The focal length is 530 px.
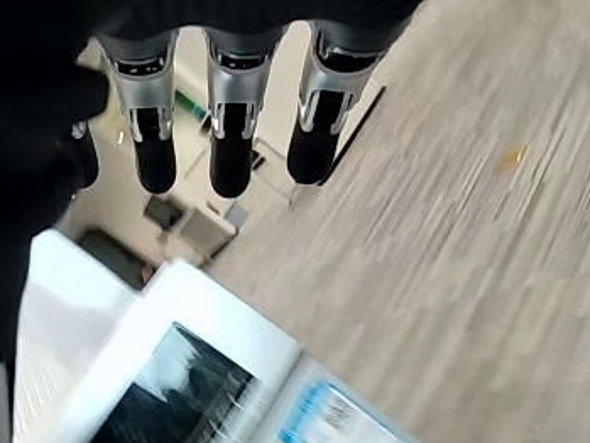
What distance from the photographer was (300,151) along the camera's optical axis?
0.654ft

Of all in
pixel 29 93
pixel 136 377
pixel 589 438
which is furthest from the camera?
pixel 589 438

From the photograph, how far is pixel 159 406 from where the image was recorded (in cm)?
36.3

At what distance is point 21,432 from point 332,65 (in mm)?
387

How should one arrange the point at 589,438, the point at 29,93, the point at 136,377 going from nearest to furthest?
the point at 29,93
the point at 136,377
the point at 589,438

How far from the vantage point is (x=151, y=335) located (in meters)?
0.383

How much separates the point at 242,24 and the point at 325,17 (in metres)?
0.015

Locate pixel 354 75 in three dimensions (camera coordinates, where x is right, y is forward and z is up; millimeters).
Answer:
(14, 156, 37)

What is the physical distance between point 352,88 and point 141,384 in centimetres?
28.2

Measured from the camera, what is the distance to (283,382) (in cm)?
40.8

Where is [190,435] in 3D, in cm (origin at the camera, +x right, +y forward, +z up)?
(-7.3, 36.4, -15.5)

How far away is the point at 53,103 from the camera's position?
62mm

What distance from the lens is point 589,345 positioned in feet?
3.851

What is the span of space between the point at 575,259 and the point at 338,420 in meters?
1.163

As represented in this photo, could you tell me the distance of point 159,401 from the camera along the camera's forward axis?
364 millimetres

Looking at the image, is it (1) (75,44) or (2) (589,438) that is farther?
(2) (589,438)

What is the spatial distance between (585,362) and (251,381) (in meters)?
0.966

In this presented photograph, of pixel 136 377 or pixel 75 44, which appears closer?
pixel 75 44

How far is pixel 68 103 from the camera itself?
6.7cm

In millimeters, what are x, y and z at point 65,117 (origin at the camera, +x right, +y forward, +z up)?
(-29, 67, 14)

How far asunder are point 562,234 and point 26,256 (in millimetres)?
1609

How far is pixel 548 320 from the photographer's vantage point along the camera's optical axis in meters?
1.320
